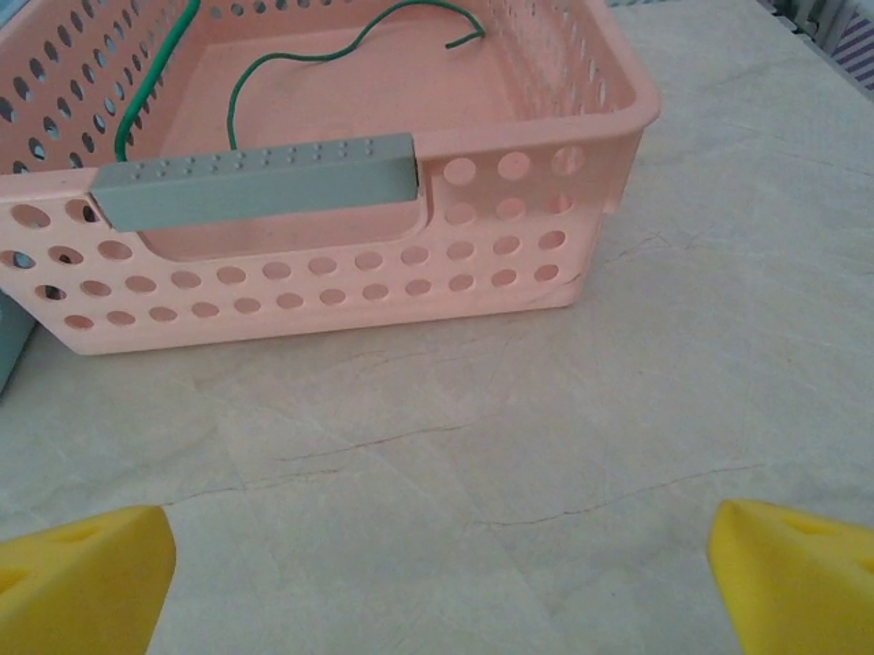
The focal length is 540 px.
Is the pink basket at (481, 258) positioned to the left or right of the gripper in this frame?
right
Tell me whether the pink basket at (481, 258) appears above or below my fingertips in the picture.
above
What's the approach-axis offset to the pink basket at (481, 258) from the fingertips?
3.7in
